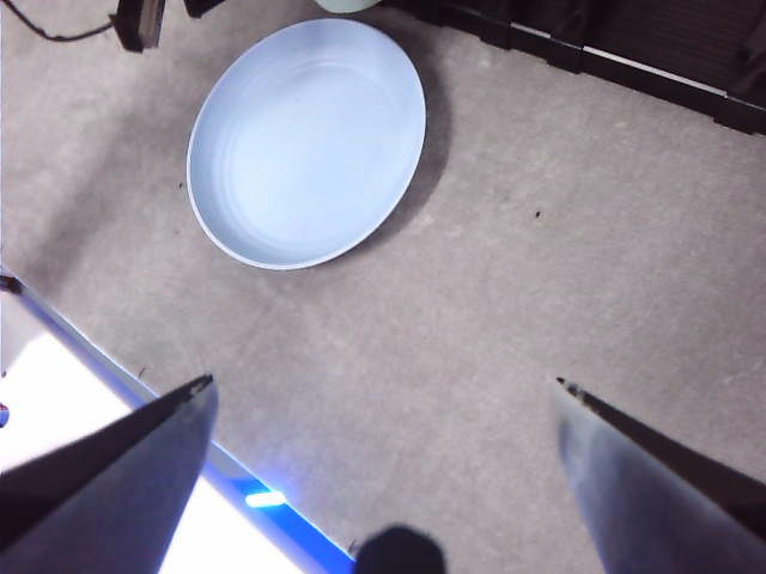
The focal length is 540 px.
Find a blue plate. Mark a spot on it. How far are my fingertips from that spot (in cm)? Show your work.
Where the fingertips would meet: at (392, 389), depth ≈ 13.4 cm
Blue plate: at (309, 142), depth ≈ 42.7 cm
Forward = object depth - fingertip depth = 42.7 - 13.4 = 29.3 cm
Right of the fingertips ≈ -6.6 cm
Down from the fingertips ≈ -13.9 cm
Straight-line distance = √(forward² + right² + down²) = √(29.3² + (-6.6)² + (-13.9)²) = 33.1 cm
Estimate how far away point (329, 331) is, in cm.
39.1
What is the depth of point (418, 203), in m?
0.388
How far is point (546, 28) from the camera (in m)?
0.364
